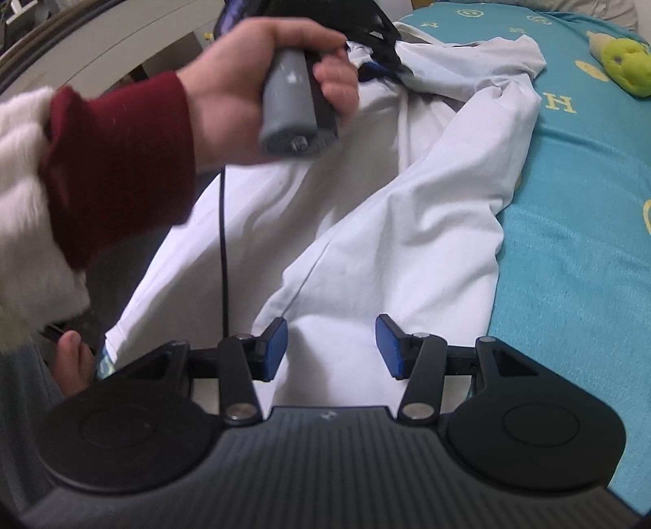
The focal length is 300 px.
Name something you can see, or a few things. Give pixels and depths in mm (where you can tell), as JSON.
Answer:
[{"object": "dark red cuff", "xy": [122, 163], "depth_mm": 115}, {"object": "green plush toy", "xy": [625, 65]}]

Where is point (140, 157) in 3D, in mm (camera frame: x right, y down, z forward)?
(-92, -46, 120)

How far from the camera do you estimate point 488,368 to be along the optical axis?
0.07 m

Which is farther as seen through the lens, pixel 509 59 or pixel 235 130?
pixel 509 59

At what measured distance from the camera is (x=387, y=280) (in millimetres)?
173

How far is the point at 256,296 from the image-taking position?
0.718 feet

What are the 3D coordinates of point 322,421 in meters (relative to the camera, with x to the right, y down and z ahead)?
(-0.002, 0.034, 0.054)

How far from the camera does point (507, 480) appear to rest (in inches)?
1.30

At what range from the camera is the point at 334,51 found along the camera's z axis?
0.536 feet

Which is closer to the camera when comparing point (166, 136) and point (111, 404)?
point (111, 404)

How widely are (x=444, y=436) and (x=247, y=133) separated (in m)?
0.16

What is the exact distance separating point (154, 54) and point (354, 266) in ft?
2.15

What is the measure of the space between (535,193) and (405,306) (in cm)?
15.2

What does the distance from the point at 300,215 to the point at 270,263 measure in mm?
46

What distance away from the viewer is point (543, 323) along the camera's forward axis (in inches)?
5.81

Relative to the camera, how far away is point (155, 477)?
33 millimetres

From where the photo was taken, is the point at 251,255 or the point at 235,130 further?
the point at 251,255

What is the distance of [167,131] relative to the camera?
123 mm
